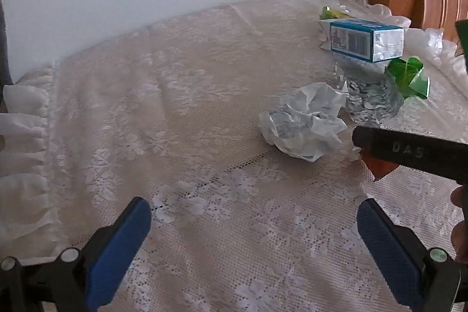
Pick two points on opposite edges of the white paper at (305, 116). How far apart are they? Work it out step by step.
Real span ≈ 6.5 cm
Opposite edges: (293, 91), (326, 155)
Apparent span = sqrt((326 - 293)^2 + (155 - 91)^2) = 72 px
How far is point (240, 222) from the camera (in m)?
0.197
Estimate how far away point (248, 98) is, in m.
0.274
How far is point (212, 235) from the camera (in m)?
0.189
